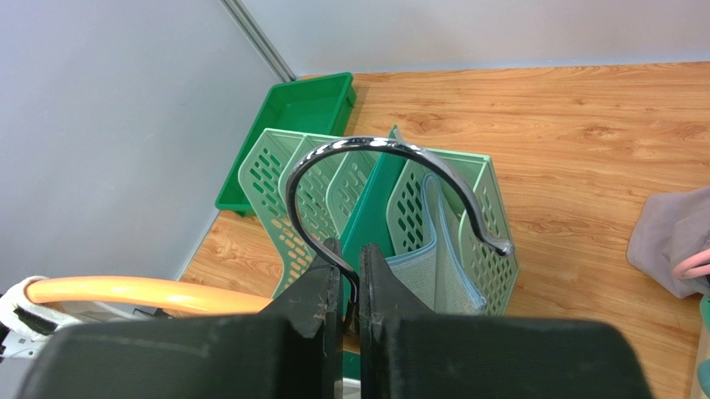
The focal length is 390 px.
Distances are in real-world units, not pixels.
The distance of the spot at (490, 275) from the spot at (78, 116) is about 0.783 meters.
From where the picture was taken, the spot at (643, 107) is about 0.626 meters away.
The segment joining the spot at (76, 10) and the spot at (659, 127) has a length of 1.015 meters.
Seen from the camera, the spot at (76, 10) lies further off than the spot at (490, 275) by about 0.257 meters.
